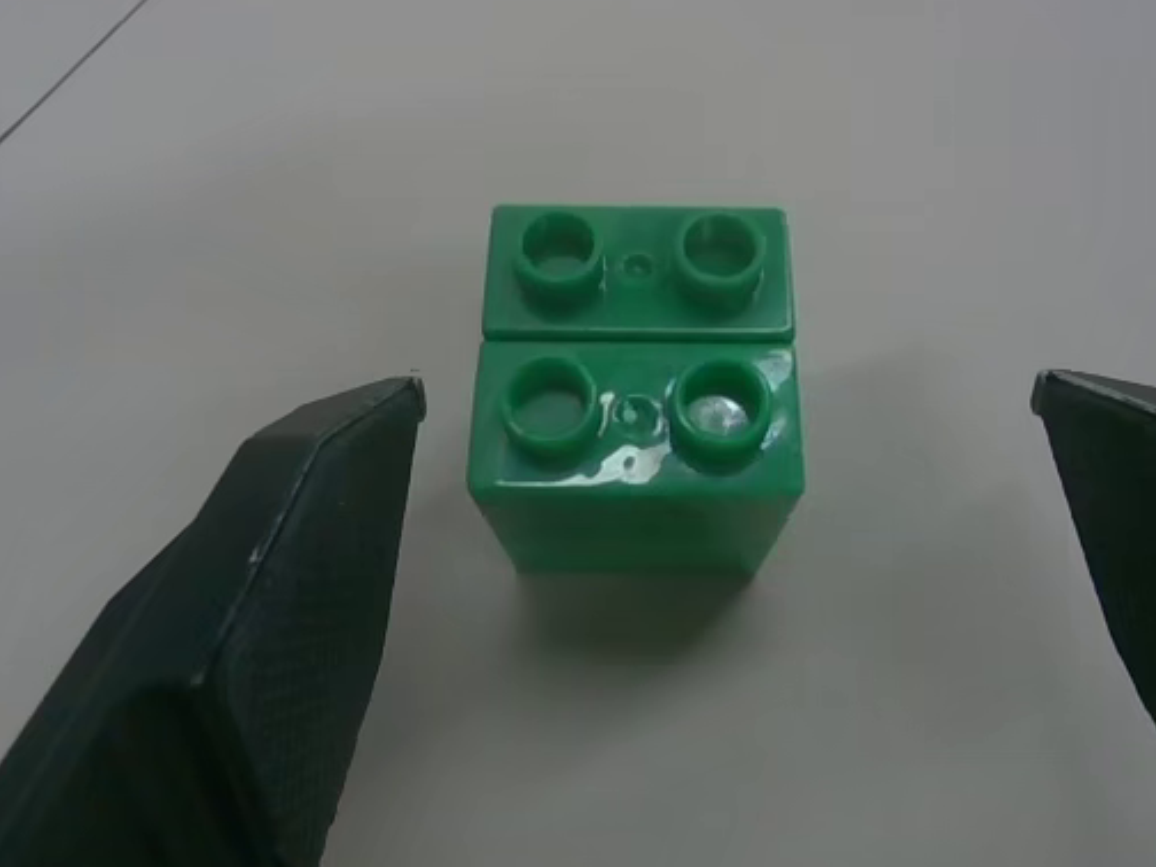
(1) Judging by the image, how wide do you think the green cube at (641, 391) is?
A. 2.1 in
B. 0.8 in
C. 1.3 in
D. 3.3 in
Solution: C
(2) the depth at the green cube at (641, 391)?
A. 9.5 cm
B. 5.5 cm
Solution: A
